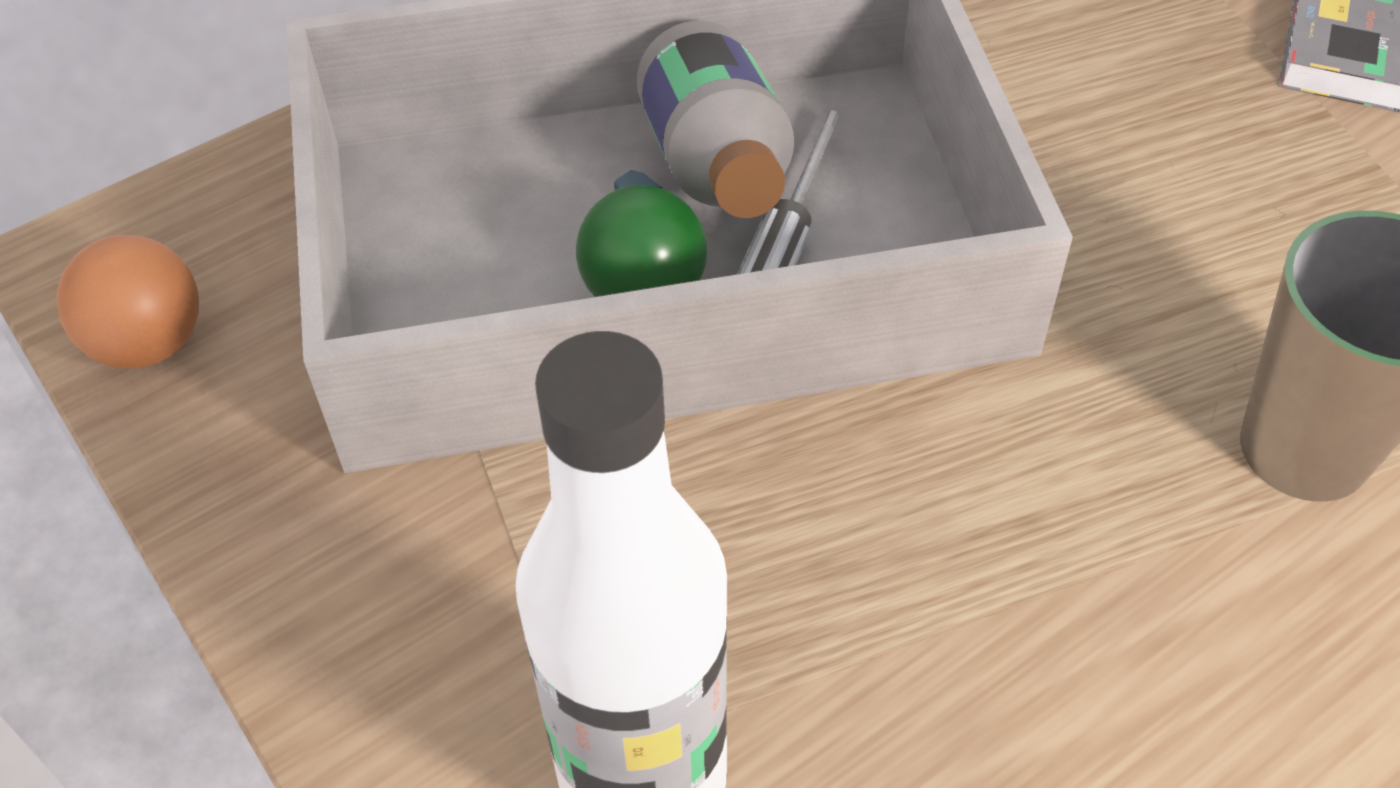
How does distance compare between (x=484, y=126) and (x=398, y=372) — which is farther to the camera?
(x=484, y=126)

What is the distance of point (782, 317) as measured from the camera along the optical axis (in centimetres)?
59.2

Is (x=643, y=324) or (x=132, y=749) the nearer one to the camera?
(x=643, y=324)

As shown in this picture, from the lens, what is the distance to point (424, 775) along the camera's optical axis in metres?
0.537

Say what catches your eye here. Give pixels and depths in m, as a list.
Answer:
- cup (1320, 379): 0.539 m
- ball (127, 301): 0.611 m

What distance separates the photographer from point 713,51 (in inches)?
26.34

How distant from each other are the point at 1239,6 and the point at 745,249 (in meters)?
0.316

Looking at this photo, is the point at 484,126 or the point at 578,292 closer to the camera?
the point at 578,292

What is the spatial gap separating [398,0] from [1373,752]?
0.888 m

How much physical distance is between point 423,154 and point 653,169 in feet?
0.369

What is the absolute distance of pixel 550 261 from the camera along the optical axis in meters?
0.681

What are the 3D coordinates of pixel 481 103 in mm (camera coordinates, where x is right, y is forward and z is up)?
(-106, 725, 141)

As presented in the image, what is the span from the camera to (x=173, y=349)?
25.04 inches

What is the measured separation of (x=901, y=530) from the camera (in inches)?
23.45

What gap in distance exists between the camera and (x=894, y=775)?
53.5 cm

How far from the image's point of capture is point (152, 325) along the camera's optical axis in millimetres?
618

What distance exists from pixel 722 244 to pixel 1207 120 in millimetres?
253

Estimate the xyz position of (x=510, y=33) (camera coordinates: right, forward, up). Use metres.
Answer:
(-0.088, 0.695, 0.168)
